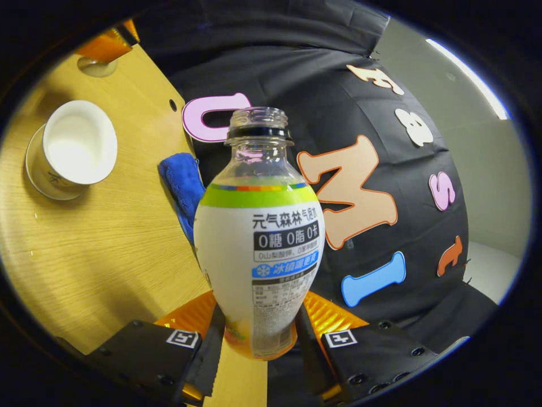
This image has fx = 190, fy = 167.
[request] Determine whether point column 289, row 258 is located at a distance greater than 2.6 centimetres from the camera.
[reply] Yes
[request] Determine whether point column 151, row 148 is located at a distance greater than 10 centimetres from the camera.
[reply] Yes
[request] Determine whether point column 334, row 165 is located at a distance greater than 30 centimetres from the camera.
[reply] Yes
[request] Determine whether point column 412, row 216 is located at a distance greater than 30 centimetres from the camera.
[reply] Yes
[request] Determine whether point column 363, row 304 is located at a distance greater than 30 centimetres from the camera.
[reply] Yes
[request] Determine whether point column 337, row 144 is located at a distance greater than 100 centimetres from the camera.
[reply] No
